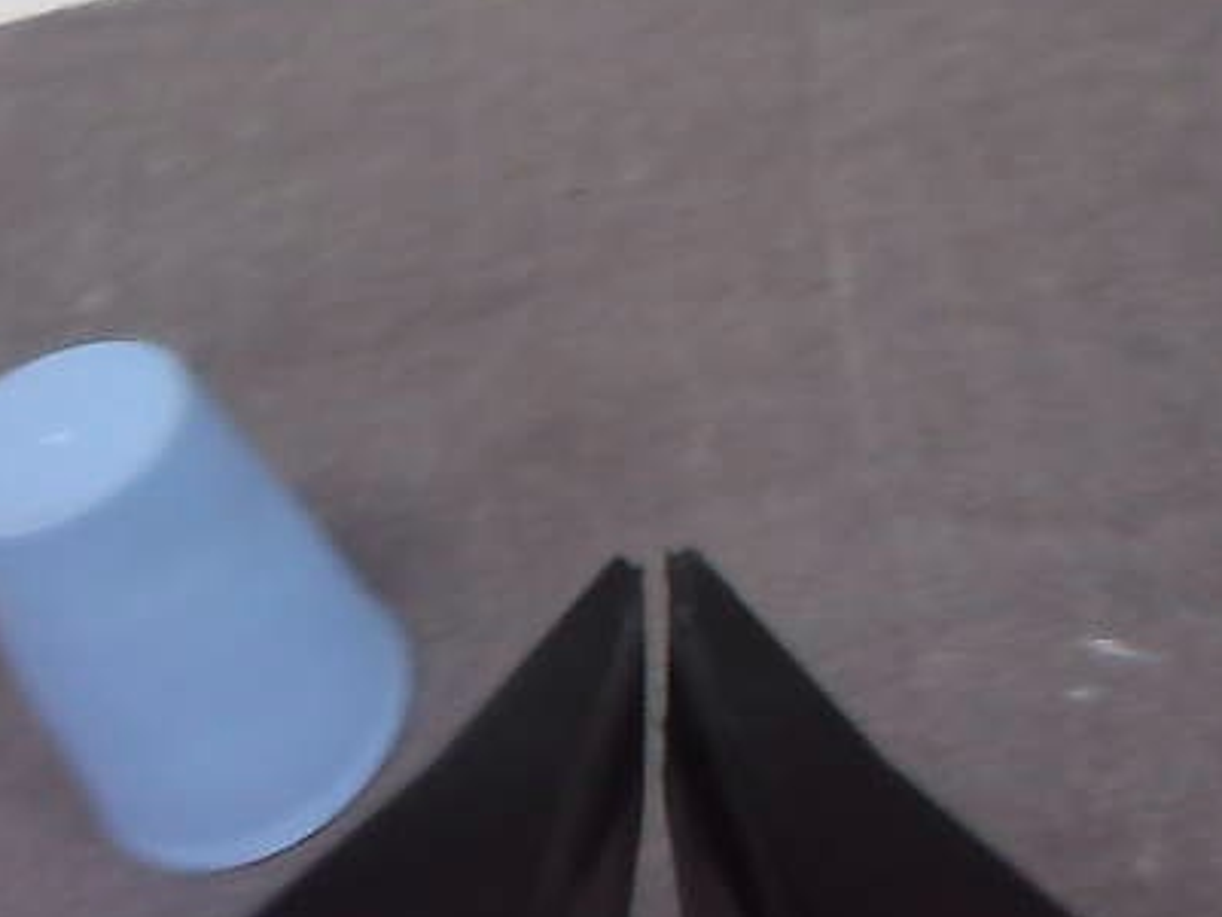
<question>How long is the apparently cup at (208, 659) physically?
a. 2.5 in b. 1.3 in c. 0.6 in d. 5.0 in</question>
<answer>d</answer>
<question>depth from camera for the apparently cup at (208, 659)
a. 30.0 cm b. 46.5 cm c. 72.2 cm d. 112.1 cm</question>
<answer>a</answer>
